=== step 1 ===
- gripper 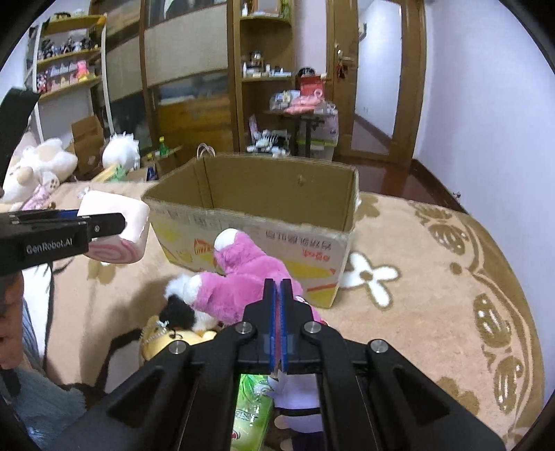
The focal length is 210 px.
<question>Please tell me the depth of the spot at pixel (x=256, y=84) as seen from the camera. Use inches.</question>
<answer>47.6 inches</answer>
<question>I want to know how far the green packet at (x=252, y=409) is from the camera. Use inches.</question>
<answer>4.9 inches</answer>
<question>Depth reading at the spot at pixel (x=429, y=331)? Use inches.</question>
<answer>7.2 inches</answer>
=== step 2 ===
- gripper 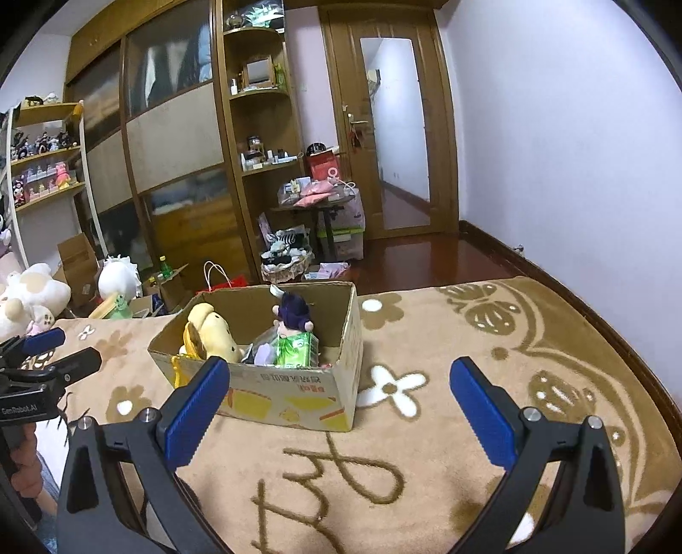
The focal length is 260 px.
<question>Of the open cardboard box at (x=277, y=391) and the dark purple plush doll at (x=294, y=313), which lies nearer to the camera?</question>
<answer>the open cardboard box</answer>
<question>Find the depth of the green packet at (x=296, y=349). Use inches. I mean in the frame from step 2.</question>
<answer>10.7 inches</answer>
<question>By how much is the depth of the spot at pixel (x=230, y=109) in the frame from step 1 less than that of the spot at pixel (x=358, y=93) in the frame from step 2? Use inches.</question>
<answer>14.4 inches</answer>
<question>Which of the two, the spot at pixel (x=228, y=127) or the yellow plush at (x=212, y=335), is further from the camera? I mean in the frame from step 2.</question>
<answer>the spot at pixel (x=228, y=127)</answer>
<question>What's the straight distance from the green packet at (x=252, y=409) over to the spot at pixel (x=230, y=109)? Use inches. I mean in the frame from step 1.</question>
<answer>55.7 inches</answer>
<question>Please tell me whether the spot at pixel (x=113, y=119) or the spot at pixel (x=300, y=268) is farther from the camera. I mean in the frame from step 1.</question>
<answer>the spot at pixel (x=113, y=119)</answer>
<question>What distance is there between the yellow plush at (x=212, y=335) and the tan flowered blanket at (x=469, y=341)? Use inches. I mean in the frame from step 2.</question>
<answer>13.3 inches</answer>
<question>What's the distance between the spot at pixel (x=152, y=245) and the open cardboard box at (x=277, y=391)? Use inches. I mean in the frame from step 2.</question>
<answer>64.3 inches</answer>
